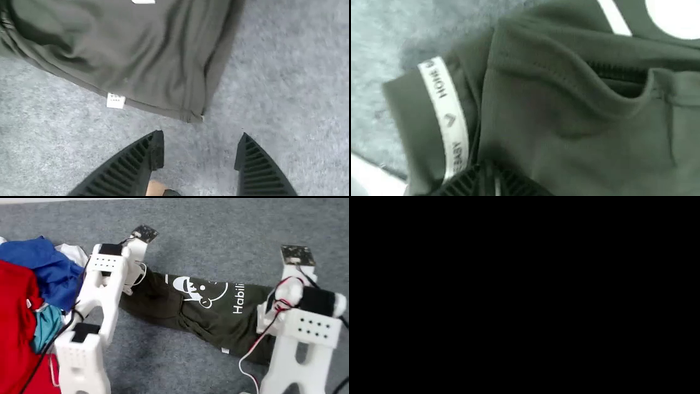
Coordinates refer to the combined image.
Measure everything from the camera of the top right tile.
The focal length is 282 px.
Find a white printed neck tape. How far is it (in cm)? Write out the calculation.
Location: (445, 113)
Edges: (434, 58), (459, 172)
Span in the image = sqrt((459 - 434)^2 + (172 - 58)^2) = 117 px
Physical span ≈ 5.0 cm
Depth = focal length * physical span / span in the image = 282 * 5.0 / 117 = 12.1 cm
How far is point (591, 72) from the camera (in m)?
0.115
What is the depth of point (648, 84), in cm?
12.0
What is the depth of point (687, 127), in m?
0.127
